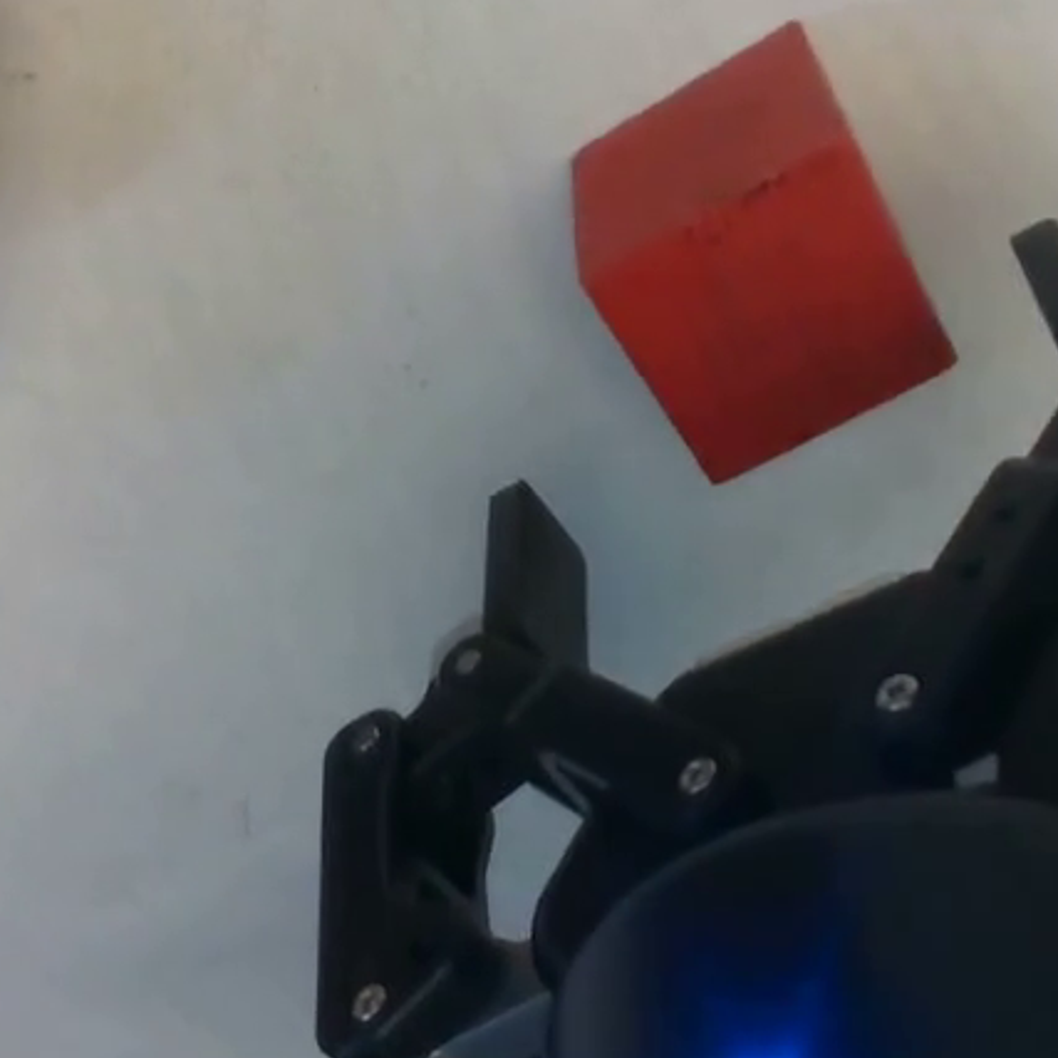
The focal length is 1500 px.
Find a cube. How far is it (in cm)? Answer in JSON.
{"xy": [756, 251], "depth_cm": 24.3}
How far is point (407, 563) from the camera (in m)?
0.344
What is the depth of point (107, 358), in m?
0.307
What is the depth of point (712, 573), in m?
0.350
